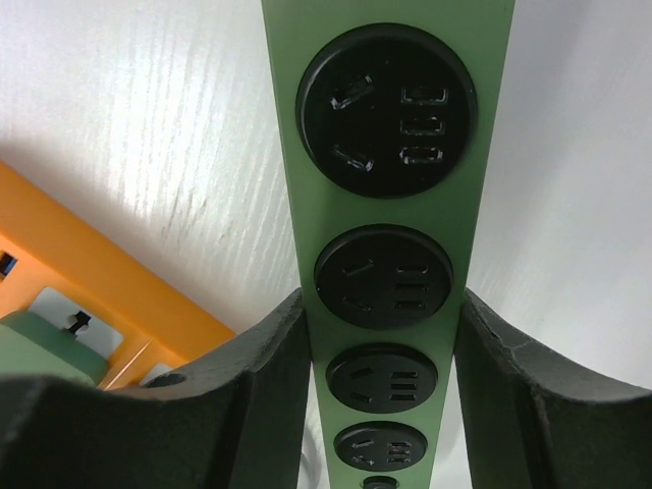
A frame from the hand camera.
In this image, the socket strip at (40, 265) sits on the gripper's left.
